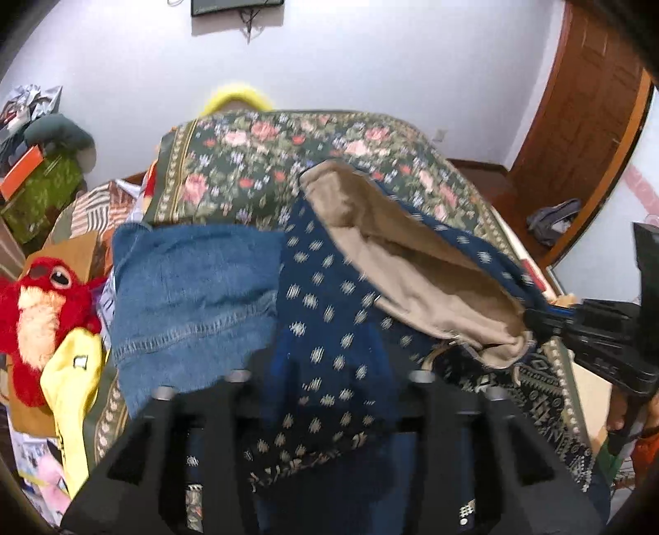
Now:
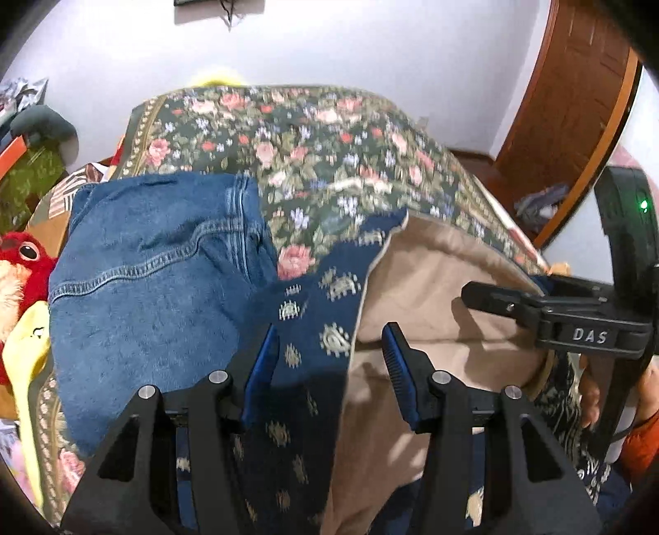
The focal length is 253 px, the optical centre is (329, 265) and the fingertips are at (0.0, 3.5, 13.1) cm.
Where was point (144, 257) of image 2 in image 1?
[211, 314]
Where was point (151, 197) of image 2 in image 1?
[208, 253]
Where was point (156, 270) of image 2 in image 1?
[226, 328]
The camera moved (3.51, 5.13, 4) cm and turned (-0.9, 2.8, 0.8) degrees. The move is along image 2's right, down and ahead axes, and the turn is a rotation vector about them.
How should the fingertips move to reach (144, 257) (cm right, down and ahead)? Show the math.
In image 1: (211, 314)
Lens distortion: too large to triangulate
Depth by eye ≈ 16.9 cm
Right of the camera ≈ -15.4 cm
Down from the camera ≈ -0.7 cm
From the fingertips = (right, down, depth) - fingertips = (-15.4, -0.7, 16.9) - (0.0, 3.5, 13.1) = (-15.4, -4.2, 3.8) cm
Between the fingers? no
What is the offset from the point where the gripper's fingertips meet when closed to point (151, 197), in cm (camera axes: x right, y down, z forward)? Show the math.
In image 1: (208, 253)
Lens distortion: too large to triangulate
Depth by eye ≈ 19.8 cm
Right of the camera ≈ -17.6 cm
Down from the camera ≈ -6.7 cm
From the fingertips = (right, down, depth) - fingertips = (-17.6, -6.7, 19.8) - (0.0, 3.5, 13.1) = (-17.6, -10.2, 6.7) cm
Between the fingers? no
